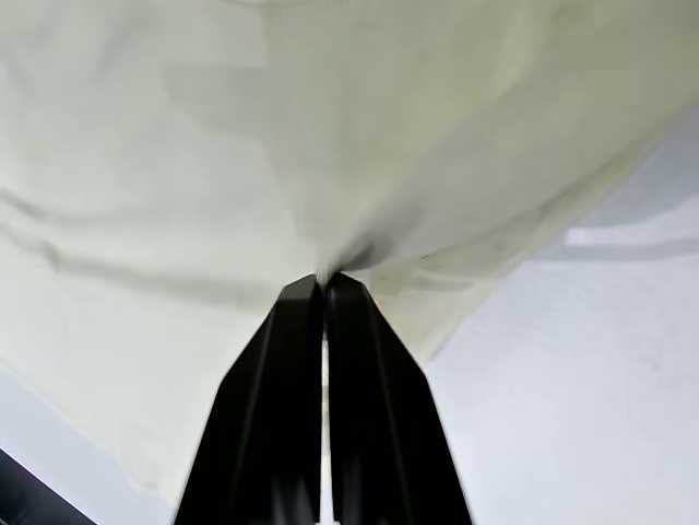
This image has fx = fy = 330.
Check which of point column 166, row 21 and point column 630, row 126 is farther from the camera. point column 166, row 21
Estimate the camera's range to point column 40, row 125. Give it in inches. A rough figure will do. 6
What's the camera's distance to point column 168, row 45? Give it in inches. A rough figure will do. 4
camera to point column 578, row 57 distance pls
Give it in inches. A rough figure will do. 3
Looking at this photo, what's the depth of point column 580, row 98? Give it in inches. A rough figure will do. 3
How far does the camera sit from point column 140, row 467? Give it in inches. A rough figure will do. 10
Based on this photo, what's the distance between point column 40, row 125 and point column 630, row 126? Give it in inches. A rough figure will do. 9
